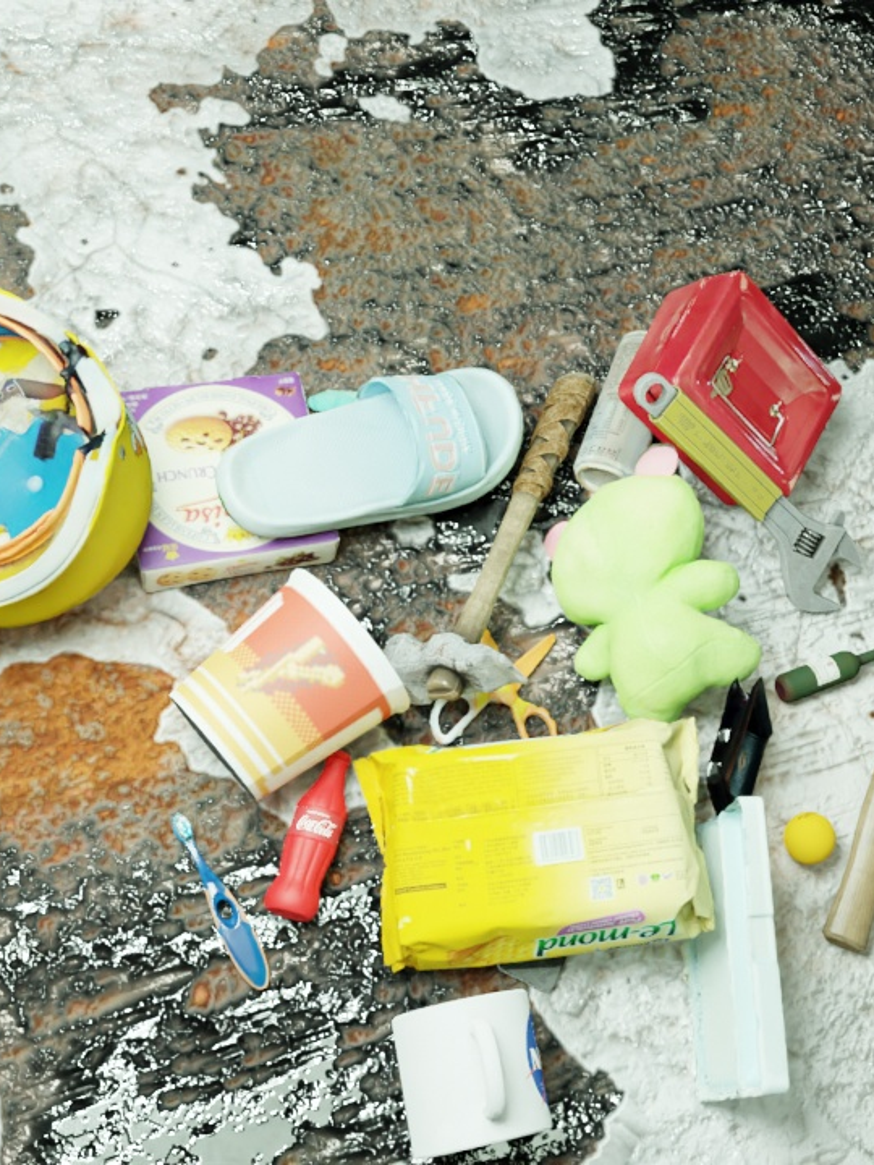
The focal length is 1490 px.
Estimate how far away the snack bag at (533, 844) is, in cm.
103.9
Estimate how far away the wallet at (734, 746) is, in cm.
111.0
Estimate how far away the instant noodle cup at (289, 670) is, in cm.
103.0
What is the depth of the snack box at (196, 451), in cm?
110.8
